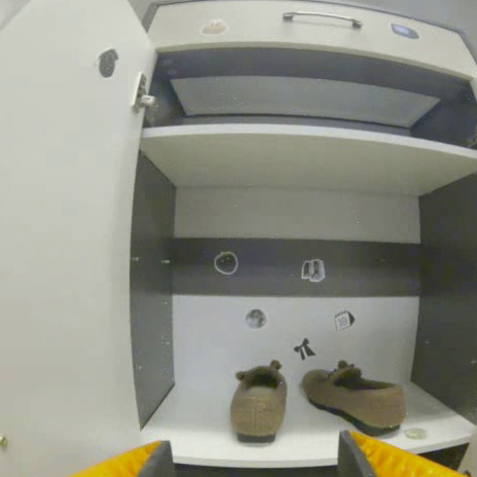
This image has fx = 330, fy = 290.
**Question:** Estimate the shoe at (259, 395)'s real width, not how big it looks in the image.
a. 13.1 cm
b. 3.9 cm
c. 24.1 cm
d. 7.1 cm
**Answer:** d

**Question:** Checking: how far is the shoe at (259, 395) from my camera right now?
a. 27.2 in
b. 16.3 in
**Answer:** b

